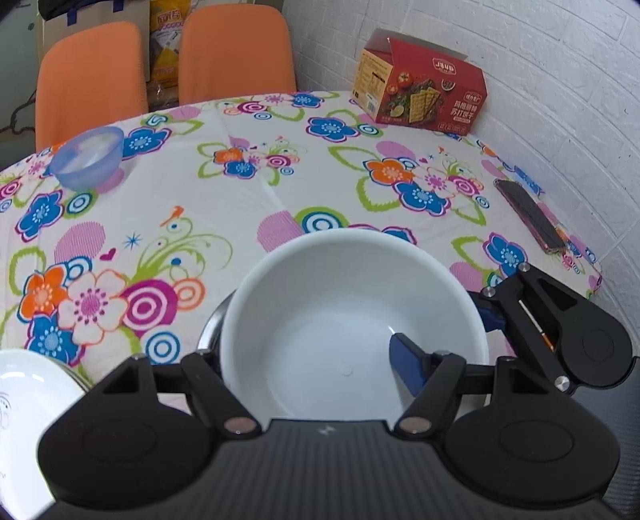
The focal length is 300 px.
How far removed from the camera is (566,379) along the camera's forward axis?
0.084m

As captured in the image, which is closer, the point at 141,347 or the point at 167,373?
the point at 167,373

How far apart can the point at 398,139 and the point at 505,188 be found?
195 mm

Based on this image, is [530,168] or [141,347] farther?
[530,168]

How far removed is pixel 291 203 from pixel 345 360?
192 mm

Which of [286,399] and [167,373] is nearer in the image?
[167,373]

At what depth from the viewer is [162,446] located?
48 millimetres

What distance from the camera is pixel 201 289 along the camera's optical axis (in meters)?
0.218

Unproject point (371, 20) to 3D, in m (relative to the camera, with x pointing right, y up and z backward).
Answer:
(0.116, 0.703, -0.632)

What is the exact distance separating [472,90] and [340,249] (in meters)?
0.518

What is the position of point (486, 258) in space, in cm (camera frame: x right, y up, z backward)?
(18.1, 0.9, -31.4)

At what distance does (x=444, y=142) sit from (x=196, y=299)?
487 mm

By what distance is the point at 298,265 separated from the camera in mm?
132

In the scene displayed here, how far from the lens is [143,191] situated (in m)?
0.267

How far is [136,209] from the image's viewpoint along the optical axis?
0.822 ft

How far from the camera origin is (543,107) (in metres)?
0.391

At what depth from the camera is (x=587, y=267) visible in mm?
372
